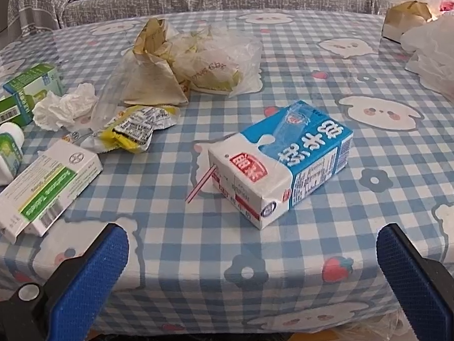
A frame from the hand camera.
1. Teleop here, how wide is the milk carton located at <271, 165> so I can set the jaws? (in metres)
about 0.074 m
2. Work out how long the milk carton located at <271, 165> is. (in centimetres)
about 11.4 cm
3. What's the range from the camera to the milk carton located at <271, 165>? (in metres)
about 0.228 m
